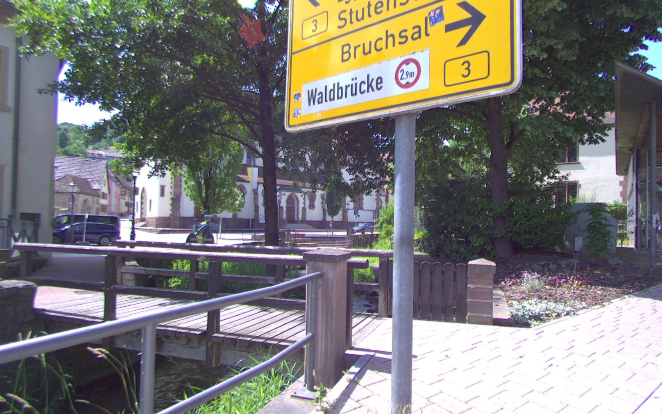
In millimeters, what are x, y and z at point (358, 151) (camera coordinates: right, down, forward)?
(921, -1760, 13430)

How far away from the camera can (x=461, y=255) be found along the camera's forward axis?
1301cm

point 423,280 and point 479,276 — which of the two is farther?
point 423,280

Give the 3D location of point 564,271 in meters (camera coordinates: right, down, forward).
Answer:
(5.27, 1.40, 8.99)

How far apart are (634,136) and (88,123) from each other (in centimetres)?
1718

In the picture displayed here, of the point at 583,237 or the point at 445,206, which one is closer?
the point at 583,237

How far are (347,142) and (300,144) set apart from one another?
524 centimetres

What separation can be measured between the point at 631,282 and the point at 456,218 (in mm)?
6130

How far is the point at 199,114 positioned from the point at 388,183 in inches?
318

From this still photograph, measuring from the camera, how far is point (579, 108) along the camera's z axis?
1257 centimetres

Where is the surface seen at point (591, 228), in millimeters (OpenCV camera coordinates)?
(6947, 540, 10607)

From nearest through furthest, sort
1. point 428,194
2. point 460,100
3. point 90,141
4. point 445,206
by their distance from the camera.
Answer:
point 460,100, point 90,141, point 445,206, point 428,194

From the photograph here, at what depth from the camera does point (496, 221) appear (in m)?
12.3

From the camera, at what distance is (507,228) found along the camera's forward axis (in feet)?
39.7

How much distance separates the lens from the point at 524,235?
11.4 m

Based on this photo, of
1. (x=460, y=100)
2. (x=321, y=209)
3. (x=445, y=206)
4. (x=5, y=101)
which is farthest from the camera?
(x=321, y=209)

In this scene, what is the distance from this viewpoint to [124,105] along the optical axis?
930 centimetres

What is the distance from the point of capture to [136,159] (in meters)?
13.4

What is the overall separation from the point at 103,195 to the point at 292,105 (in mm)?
88234

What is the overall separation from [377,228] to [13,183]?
15.8 m

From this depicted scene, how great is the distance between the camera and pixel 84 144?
881 cm

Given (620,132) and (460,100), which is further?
(620,132)

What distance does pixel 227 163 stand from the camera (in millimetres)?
26782
